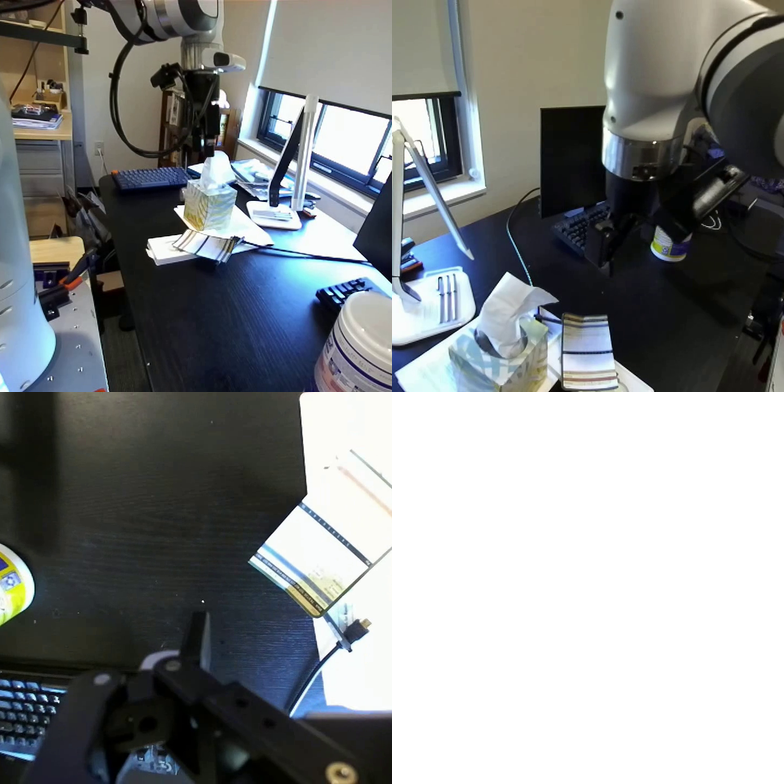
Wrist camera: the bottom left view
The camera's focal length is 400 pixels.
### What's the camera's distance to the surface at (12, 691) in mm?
623 mm

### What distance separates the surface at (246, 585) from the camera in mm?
472 mm

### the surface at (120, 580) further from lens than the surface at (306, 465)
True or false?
true

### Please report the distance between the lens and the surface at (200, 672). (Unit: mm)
113 mm

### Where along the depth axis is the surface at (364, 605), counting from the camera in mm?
435 mm

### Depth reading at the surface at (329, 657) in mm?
470 mm

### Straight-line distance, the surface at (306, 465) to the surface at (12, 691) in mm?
520 mm

